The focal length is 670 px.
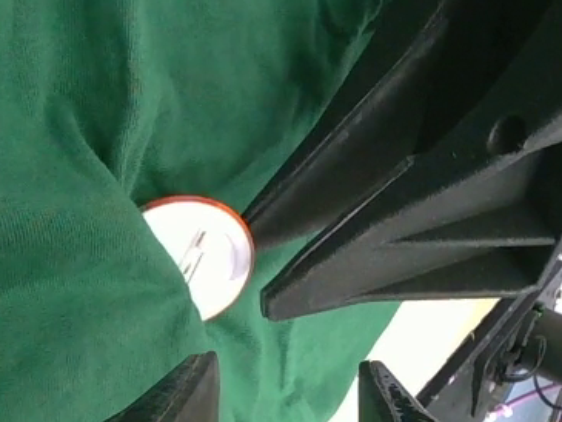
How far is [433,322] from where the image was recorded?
1.378 ft

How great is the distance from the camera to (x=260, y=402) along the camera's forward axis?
261 millimetres

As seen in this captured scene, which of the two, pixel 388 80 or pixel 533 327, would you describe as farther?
pixel 533 327

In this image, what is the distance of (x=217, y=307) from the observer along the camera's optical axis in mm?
201

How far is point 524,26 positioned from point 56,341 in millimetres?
140

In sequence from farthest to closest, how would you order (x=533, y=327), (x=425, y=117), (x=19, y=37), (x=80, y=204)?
(x=533, y=327), (x=425, y=117), (x=80, y=204), (x=19, y=37)

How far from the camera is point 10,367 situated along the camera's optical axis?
0.16 m

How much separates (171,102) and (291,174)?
0.04 metres

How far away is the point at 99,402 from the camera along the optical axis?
17.8 cm

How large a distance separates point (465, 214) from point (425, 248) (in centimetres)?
1.4

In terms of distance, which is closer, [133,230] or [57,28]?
[57,28]

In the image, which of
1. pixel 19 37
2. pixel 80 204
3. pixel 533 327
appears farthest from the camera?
pixel 533 327

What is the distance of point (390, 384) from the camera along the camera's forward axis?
0.12 meters

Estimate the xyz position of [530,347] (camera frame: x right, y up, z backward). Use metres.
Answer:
(0.229, -0.125, -0.588)

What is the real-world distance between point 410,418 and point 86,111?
10.1cm

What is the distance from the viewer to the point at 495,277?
0.616 ft

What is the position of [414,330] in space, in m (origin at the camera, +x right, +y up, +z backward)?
(0.083, -0.074, -0.401)

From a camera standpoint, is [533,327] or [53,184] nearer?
[53,184]

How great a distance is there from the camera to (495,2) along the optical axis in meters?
0.17

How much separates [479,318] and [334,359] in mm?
236

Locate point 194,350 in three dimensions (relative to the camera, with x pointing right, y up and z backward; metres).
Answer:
(-0.025, -0.041, -0.196)

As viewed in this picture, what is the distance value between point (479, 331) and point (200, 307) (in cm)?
38.8

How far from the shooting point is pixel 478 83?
18.0cm
